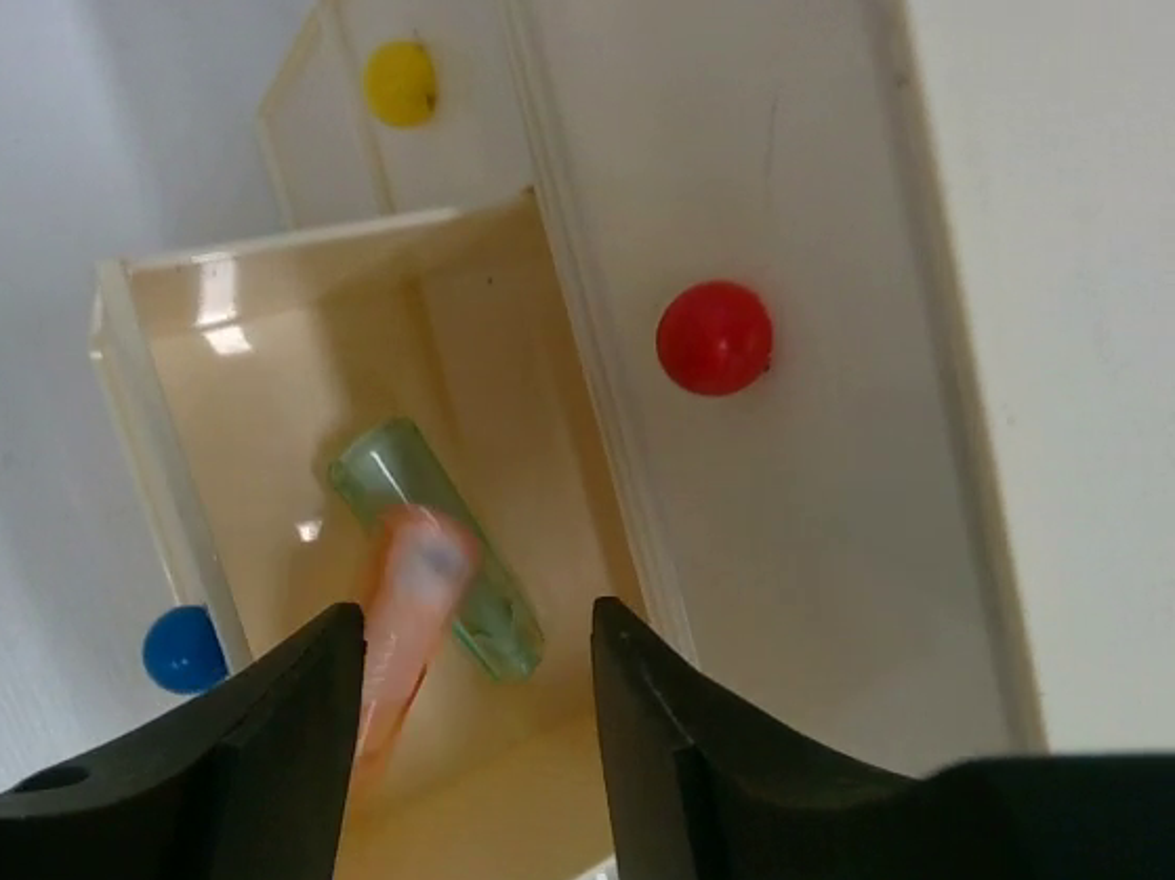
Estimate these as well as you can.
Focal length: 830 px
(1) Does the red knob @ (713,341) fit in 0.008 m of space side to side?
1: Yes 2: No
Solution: 2: No
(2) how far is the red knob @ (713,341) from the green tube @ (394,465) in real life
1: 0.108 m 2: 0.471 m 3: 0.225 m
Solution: 1: 0.108 m
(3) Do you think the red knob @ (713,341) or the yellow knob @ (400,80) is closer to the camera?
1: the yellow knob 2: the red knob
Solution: 2: the red knob
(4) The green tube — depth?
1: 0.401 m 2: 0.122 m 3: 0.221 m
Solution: 3: 0.221 m
